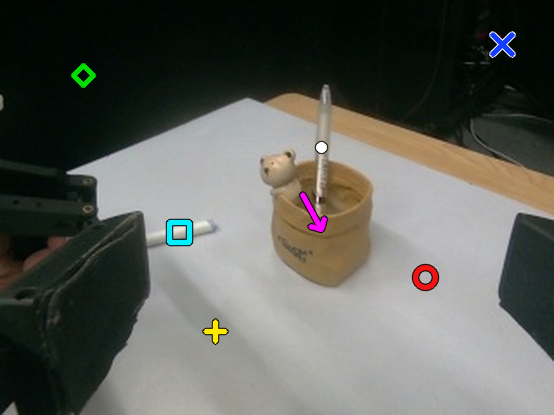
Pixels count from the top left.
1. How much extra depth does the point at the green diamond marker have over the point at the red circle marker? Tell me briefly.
About 0.538 m further away.
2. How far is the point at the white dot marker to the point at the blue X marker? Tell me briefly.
Roughly 1.920 m.
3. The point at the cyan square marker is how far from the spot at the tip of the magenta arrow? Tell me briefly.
Close to 0.161 m.
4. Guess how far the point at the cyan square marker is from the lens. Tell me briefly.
0.368 m.
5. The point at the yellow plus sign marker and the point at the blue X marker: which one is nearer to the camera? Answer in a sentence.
The point at the yellow plus sign marker is nearer the lens.
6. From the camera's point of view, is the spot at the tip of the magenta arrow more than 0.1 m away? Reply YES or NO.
YES
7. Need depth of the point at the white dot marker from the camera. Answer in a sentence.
It's 0.297 m away.
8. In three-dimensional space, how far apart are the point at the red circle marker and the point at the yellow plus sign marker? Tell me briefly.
Around 0.172 m, point to point.
